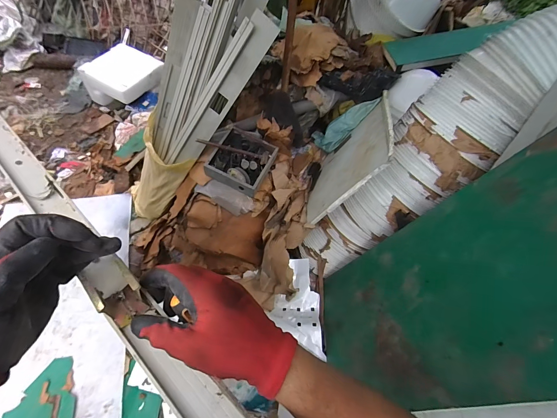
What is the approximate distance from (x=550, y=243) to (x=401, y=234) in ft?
1.395

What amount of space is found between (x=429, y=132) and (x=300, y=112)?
58.5 centimetres

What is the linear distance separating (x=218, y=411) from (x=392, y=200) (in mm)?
1102

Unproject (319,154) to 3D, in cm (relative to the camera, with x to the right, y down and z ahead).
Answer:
(21.5, -28.9, 156.6)

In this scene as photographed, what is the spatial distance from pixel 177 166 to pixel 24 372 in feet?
3.600

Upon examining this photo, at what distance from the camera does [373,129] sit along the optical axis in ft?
4.043

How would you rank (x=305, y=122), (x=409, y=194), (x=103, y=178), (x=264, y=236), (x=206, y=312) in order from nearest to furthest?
(x=206, y=312) → (x=409, y=194) → (x=264, y=236) → (x=305, y=122) → (x=103, y=178)

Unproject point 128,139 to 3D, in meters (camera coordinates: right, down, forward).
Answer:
(-1.074, -0.495, 2.035)

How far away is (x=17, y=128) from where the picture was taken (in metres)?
2.105

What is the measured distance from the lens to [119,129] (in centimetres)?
210.7

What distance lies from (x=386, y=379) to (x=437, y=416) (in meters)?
0.180

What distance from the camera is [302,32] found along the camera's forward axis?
137.8cm

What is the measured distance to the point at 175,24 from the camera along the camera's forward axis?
1.058m

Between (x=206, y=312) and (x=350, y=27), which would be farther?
(x=350, y=27)

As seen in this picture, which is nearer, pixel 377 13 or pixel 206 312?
pixel 206 312

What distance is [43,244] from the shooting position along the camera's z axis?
0.785 ft

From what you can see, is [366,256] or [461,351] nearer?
[461,351]

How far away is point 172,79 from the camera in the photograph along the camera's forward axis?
117.0cm

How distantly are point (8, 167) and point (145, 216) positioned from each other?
4.205ft

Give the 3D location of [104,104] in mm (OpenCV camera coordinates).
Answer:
(-1427, -857, 2333)

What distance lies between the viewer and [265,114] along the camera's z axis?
128.3cm

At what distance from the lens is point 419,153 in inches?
43.60

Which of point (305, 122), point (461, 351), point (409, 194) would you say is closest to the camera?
point (461, 351)
